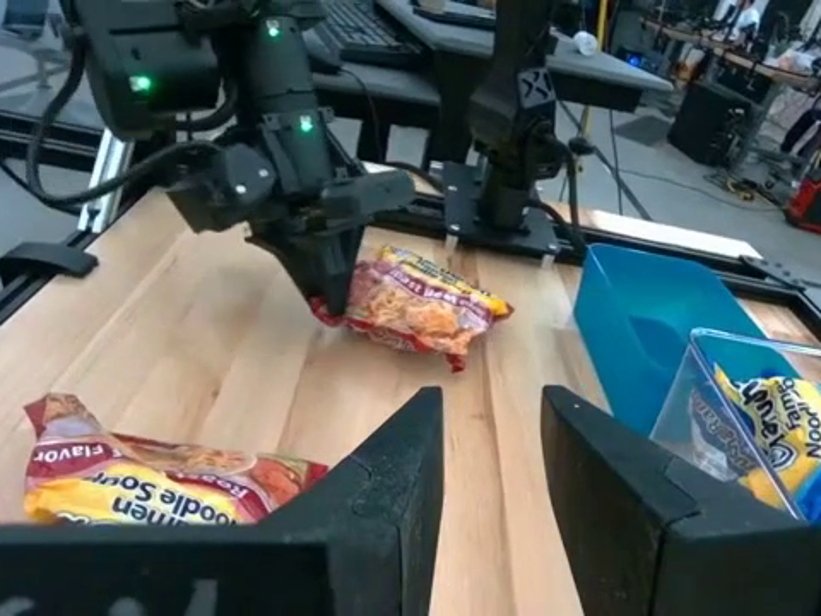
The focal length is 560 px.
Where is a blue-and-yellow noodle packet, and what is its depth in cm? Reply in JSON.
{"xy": [789, 413], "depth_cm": 29.9}
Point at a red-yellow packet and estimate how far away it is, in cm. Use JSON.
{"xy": [105, 478], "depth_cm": 21.5}
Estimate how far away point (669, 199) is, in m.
3.53
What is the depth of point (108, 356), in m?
0.36
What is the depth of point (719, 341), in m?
0.35
